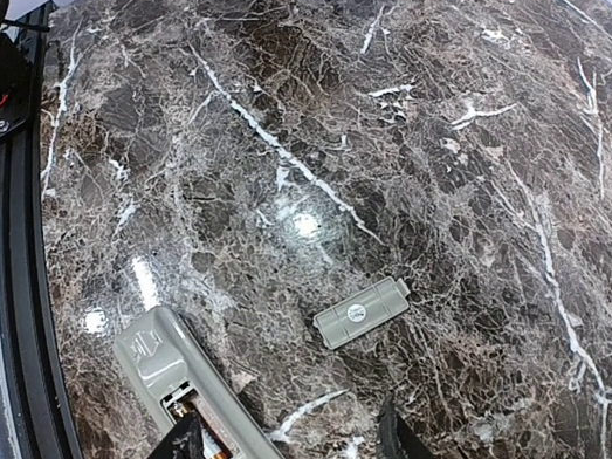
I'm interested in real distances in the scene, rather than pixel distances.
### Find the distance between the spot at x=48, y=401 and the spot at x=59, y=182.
About 18.9 cm

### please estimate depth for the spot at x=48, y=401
About 22.8 cm

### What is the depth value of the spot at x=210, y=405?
About 20.5 cm

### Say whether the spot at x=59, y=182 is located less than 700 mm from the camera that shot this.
Yes

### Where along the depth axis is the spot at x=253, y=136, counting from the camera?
About 30.7 cm

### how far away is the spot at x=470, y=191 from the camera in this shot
About 26.9 cm

